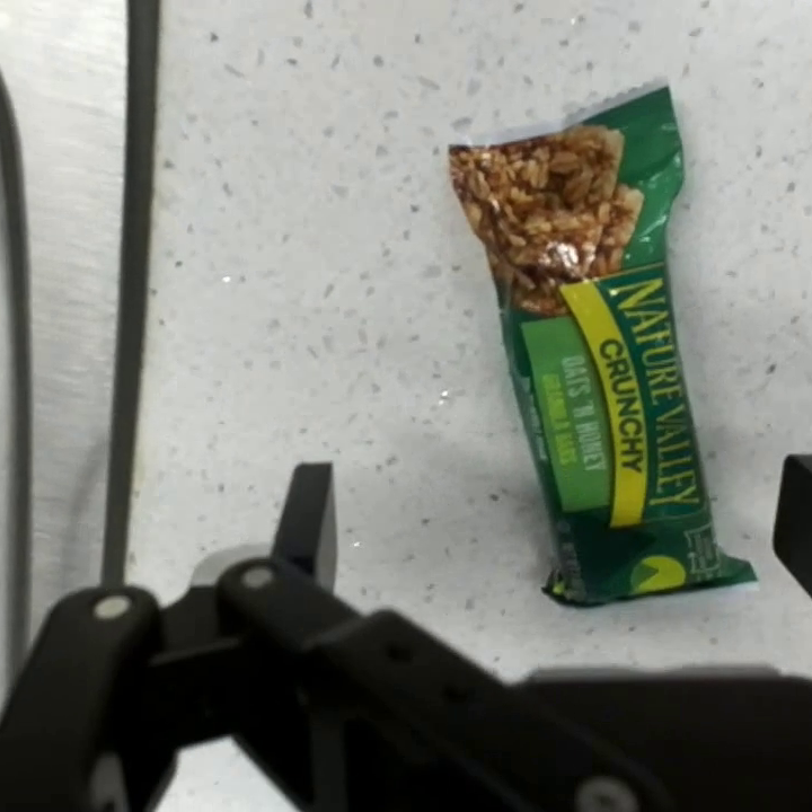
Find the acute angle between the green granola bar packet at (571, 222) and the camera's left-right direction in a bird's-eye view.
74 degrees
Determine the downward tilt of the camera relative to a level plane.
68 degrees
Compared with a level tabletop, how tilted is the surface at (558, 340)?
10 degrees
